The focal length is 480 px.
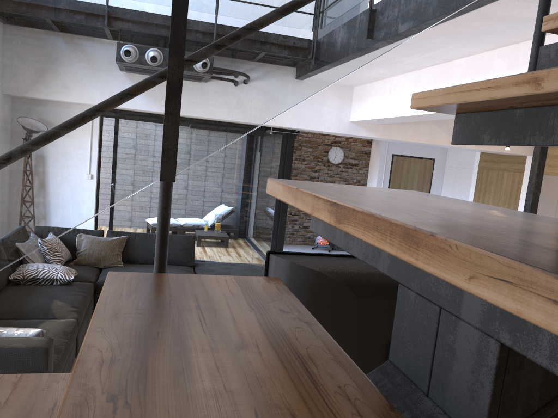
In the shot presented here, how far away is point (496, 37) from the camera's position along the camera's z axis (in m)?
3.38

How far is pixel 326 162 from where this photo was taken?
1022 cm

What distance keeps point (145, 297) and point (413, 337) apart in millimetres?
392

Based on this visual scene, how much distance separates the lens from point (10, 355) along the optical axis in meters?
2.49

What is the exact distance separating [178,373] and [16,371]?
2470 mm

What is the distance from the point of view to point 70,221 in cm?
86

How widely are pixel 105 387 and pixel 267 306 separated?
32cm

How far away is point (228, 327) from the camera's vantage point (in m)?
0.63

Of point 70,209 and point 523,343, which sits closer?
point 523,343

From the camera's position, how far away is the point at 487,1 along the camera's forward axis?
8.80 ft

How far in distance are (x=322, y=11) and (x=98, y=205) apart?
552 millimetres

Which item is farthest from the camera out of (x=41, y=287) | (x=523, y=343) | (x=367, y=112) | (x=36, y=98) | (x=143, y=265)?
(x=367, y=112)

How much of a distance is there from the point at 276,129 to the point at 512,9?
4.19m

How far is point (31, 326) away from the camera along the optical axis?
10.8 feet

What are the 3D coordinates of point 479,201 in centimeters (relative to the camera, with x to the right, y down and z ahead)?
(349, -26, 839)

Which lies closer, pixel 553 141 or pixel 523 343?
pixel 523 343

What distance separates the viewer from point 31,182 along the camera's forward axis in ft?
2.74

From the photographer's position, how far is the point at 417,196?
0.77 meters

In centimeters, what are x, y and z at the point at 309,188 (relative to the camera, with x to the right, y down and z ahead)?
(4, -4, 71)

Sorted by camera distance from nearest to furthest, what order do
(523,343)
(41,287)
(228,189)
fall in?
(523,343) < (41,287) < (228,189)

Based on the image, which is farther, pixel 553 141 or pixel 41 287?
pixel 41 287

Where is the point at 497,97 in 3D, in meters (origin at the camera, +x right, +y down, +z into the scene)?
(0.31, -0.17, 0.69)

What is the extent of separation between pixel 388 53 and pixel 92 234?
3.49m
